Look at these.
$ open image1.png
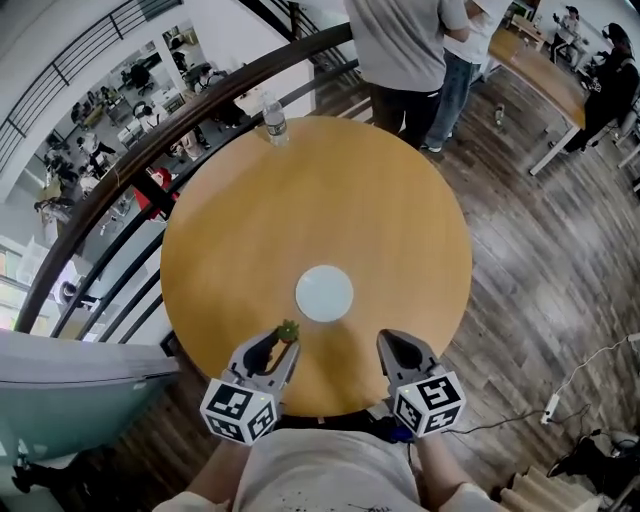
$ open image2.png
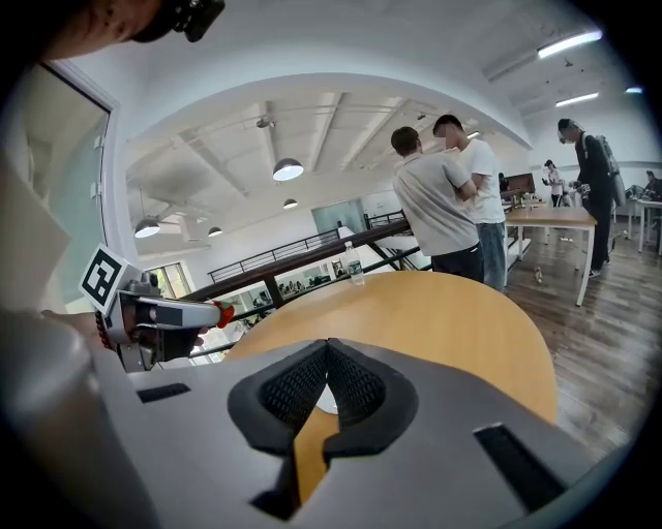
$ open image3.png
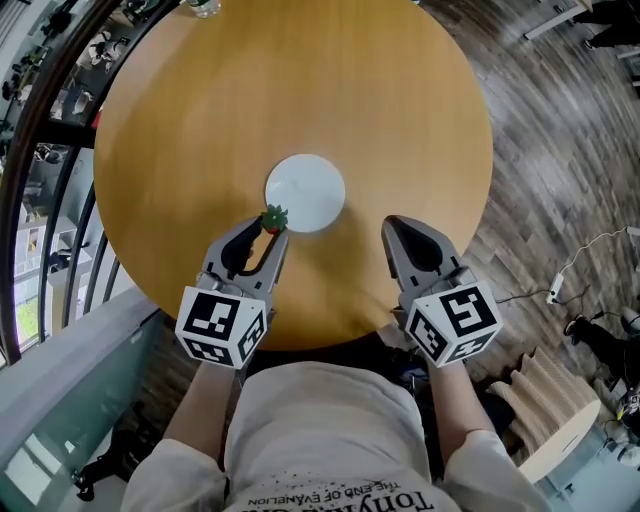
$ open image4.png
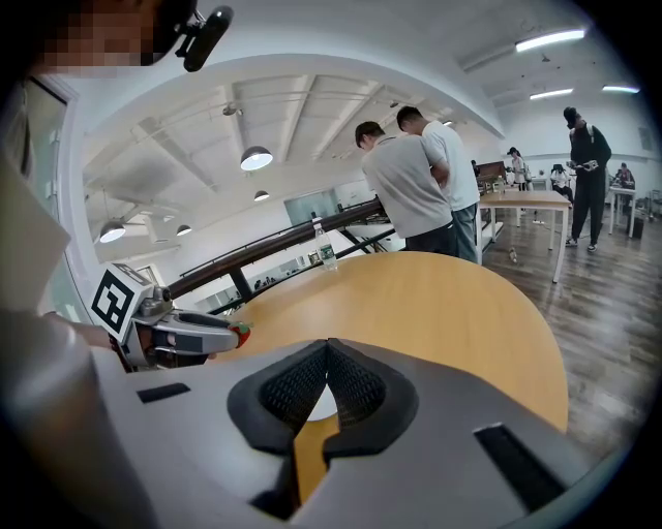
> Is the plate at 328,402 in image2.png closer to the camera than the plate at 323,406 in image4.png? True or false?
False.
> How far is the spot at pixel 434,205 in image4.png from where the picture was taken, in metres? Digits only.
0.80
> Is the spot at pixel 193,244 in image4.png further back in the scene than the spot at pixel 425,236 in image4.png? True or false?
True.
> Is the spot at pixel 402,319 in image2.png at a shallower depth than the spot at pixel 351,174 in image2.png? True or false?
True.
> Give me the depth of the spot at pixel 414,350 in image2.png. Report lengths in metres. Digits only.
0.32
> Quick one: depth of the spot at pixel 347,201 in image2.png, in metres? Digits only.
6.18
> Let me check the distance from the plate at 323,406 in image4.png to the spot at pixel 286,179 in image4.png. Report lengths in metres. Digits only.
6.46
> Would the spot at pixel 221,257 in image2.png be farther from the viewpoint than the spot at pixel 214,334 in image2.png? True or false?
True.
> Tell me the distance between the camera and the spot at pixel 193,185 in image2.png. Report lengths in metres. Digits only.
3.25
